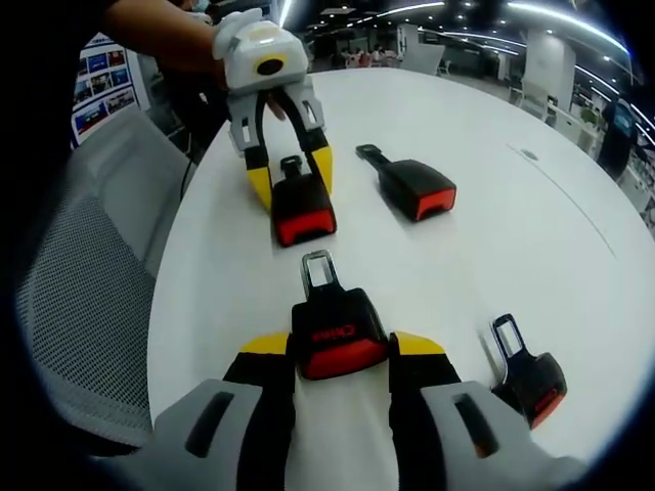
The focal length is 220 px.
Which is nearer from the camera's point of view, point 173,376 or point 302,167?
point 173,376

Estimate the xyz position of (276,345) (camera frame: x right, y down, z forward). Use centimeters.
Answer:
(-2.6, 4.8, 8.9)

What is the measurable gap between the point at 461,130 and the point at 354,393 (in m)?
0.409

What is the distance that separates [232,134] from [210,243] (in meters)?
0.110

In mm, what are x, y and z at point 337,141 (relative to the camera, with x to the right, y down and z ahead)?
(5, -149, 296)

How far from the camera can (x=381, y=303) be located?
0.138 m

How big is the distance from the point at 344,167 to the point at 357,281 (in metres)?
0.155

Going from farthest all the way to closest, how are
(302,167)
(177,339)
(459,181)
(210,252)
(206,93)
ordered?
(206,93) > (302,167) > (459,181) > (210,252) > (177,339)

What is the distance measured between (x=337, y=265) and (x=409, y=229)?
7.1cm

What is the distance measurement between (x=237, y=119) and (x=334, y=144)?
15.6 centimetres

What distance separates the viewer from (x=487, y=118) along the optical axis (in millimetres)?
352

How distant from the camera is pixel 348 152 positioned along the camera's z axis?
0.271m

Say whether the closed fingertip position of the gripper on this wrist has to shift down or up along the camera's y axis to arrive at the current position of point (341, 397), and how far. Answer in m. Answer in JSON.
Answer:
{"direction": "down", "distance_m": 0.027}

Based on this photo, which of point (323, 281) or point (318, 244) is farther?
point (318, 244)

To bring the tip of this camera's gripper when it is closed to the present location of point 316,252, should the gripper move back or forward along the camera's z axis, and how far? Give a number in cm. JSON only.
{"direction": "forward", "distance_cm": 4.3}

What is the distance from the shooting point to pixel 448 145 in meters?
0.264

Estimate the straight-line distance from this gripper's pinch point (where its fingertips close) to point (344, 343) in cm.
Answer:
2.9

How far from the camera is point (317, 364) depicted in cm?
9.5

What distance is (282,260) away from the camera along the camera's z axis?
0.555 ft

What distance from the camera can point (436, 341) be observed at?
116 millimetres

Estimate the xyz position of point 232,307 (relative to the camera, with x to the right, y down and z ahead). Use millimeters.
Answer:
(-76, 49, 144)

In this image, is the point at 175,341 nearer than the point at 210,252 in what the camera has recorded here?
Yes

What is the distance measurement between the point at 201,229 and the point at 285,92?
0.169 metres

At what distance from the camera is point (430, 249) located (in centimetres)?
16.3

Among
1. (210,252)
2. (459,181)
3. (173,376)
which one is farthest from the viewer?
(459,181)

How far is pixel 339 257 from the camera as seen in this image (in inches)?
6.55

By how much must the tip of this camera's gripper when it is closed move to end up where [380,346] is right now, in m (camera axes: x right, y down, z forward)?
(0.020, -0.008, -0.026)
